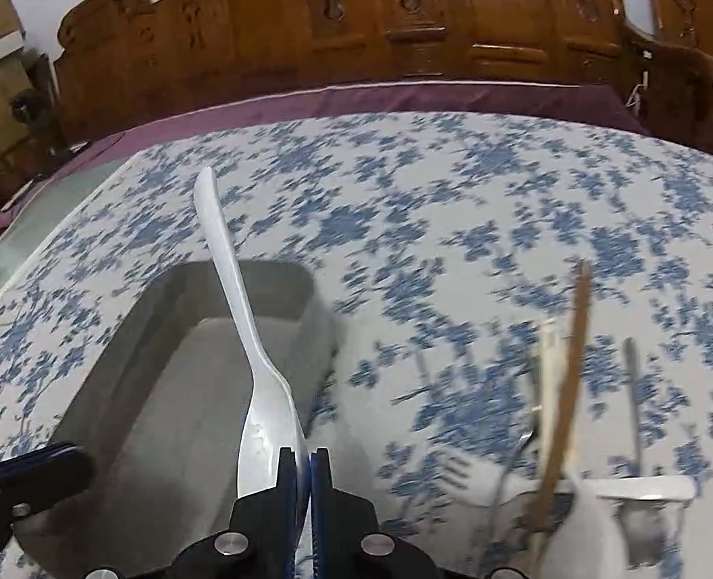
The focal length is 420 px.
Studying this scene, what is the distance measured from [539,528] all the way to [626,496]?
0.172ft

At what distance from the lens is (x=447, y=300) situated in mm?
275

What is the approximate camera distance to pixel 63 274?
41.1 centimetres

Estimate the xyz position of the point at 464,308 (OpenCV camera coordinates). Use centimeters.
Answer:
(7.1, 1.1, 26.8)

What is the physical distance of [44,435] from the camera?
0.239 metres

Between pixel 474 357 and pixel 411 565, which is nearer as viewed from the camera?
pixel 411 565

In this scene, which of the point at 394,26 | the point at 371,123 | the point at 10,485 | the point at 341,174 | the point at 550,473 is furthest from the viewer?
the point at 394,26

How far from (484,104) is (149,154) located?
698 mm

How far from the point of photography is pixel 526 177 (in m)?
0.381

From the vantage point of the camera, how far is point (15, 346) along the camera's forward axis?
332 mm

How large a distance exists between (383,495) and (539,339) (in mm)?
134

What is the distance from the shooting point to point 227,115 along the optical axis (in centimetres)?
110.6

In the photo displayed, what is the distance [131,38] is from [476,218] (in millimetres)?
1549

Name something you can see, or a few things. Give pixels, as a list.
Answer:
- white spoon [238, 324]

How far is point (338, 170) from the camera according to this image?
1.441 feet

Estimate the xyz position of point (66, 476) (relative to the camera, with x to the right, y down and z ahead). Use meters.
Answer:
(-0.112, 0.069, 0.120)

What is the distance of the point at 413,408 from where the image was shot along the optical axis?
219 mm

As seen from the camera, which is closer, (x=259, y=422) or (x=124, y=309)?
(x=259, y=422)
